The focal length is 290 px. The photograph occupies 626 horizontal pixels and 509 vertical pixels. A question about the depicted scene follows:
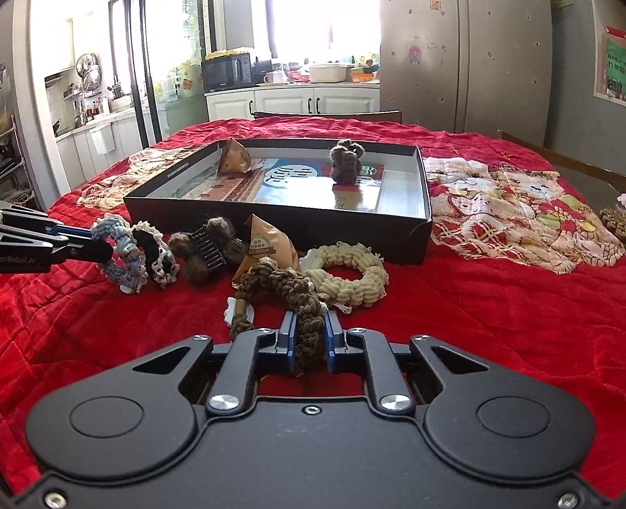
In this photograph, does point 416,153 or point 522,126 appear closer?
point 416,153

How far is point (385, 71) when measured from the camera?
1.224 m

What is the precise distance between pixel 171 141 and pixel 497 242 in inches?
28.56

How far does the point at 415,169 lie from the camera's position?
36.5 centimetres

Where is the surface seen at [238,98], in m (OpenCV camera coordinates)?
(-0.532, -1.090, 1.918)

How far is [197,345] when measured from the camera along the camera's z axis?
80 millimetres

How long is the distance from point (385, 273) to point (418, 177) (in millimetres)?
187

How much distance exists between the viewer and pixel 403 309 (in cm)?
18.8

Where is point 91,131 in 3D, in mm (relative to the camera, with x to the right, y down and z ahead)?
(-2257, -1181, 2201)

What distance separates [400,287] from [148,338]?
0.600ft

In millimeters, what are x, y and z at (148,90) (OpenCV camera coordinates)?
(-1110, -1068, 1560)

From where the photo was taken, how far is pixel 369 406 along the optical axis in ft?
0.183

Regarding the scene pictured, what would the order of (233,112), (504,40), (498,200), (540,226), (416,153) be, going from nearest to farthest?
1. (540,226)
2. (498,200)
3. (416,153)
4. (504,40)
5. (233,112)

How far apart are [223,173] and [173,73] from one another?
208.5cm

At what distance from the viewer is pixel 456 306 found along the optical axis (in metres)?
0.185

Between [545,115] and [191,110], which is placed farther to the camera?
[191,110]

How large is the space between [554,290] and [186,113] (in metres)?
2.488

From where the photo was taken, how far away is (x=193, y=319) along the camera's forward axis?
0.610ft

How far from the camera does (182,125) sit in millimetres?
2032

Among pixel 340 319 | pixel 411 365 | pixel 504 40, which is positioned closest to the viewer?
pixel 411 365

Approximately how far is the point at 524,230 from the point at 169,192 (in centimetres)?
43.8

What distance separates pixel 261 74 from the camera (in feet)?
6.244

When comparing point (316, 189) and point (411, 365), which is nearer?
point (411, 365)
